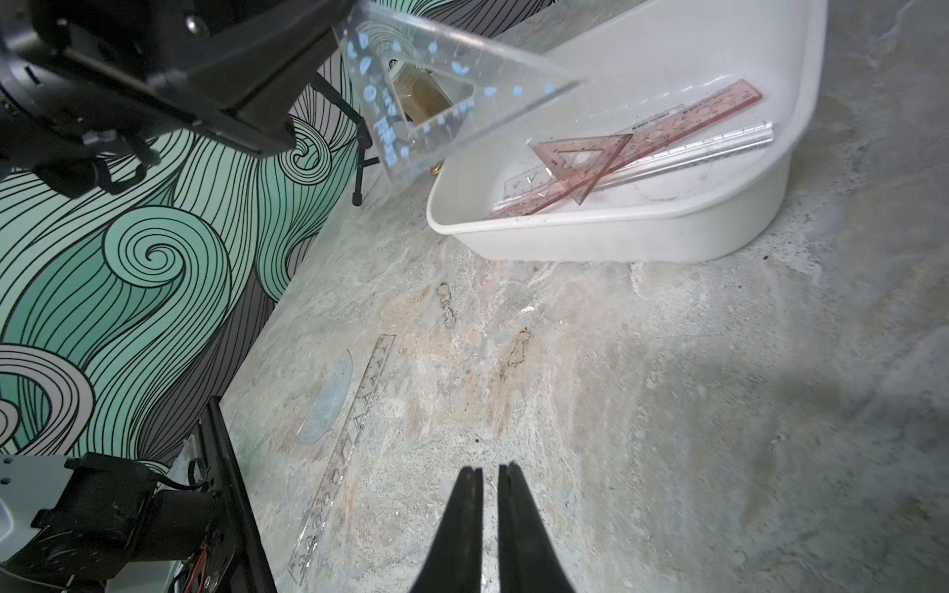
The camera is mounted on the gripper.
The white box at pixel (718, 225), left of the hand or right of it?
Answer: Right.
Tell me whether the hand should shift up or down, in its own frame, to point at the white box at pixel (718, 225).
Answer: Up.
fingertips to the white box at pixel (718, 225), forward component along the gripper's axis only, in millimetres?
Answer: 90mm.
